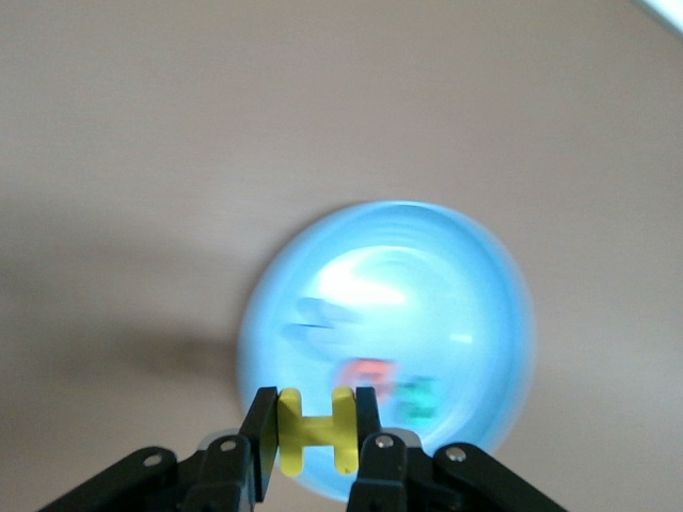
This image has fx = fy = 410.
Say the depth of pixel column 159, row 421.
A. 39.8 centimeters
B. 65.1 centimeters
C. 24.3 centimeters
C. 24.3 centimeters
Tell me how far into the scene pixel column 25, row 133 sits, measured from the camera.
A. 11.5 centimeters
B. 22.0 centimeters
B. 22.0 centimeters
Pixel column 159, row 421 from pixel column 102, row 241, distance?
A. 11.1 centimeters
B. 7.6 centimeters
C. 16.1 centimeters
A. 11.1 centimeters
Need to know the nearer one: pixel column 102, row 241 or pixel column 598, row 335.
A. pixel column 598, row 335
B. pixel column 102, row 241
B. pixel column 102, row 241
What's the depth of pixel column 297, row 86 in this frame?
A. 102.0 centimeters
B. 26.6 centimeters
C. 52.1 centimeters
D. 13.6 centimeters
B. 26.6 centimeters
